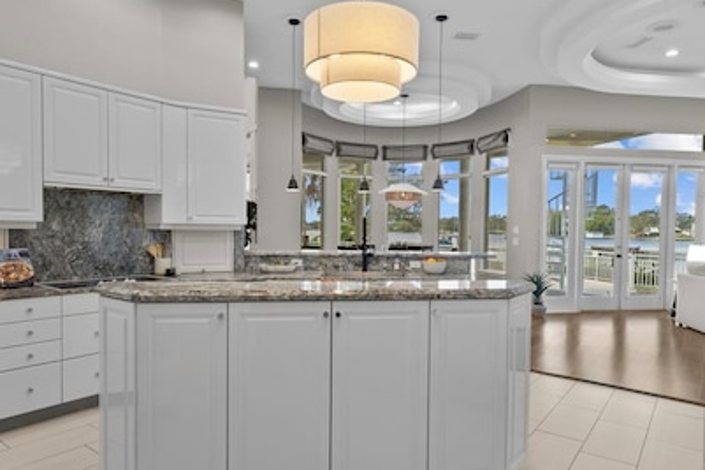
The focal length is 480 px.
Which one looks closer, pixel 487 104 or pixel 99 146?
pixel 99 146

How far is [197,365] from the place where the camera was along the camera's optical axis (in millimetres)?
2044

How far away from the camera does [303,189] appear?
8866mm

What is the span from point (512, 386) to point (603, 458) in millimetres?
1024

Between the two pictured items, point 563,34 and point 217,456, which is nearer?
point 217,456

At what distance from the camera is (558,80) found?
7090 mm

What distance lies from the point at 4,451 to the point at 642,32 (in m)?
7.28

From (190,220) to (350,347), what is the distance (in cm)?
267

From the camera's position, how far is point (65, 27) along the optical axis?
3782mm

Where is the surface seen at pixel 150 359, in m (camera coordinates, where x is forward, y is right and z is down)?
(2.02, -0.86, 0.53)

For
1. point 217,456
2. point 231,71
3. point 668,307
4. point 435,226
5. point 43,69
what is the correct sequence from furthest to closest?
1. point 435,226
2. point 668,307
3. point 231,71
4. point 43,69
5. point 217,456

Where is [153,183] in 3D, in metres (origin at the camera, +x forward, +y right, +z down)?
(4.07, -1.68, -0.43)

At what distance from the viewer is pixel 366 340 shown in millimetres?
2139

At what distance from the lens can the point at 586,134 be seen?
25.1 ft

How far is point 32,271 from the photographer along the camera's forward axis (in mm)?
3502

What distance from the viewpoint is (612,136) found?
767cm

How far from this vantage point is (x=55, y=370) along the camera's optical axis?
323 centimetres

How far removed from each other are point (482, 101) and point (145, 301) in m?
7.53

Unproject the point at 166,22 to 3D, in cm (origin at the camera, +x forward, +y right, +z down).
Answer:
(439, -170, -193)

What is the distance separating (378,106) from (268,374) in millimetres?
7569

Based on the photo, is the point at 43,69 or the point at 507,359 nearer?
the point at 507,359

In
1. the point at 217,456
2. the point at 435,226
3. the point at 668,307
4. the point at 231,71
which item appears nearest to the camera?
the point at 217,456

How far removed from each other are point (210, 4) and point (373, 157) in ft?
19.0
